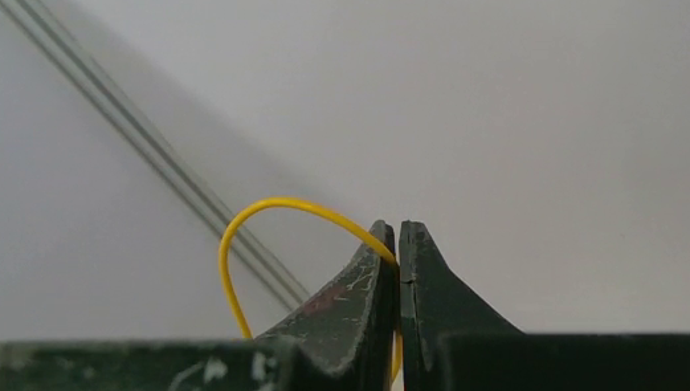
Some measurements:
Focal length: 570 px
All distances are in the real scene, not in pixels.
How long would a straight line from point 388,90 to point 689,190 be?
The distance is about 277 millimetres.
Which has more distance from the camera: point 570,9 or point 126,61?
I'd go with point 126,61.
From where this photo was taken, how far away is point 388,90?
The depth is 539 millimetres.
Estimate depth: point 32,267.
It's 738 millimetres away.
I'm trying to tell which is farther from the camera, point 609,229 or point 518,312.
Point 518,312 is further away.
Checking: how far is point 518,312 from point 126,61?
About 576 millimetres, straight-line.
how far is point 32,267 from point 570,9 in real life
~672 millimetres
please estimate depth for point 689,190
The camera is 435 millimetres from point 689,190.
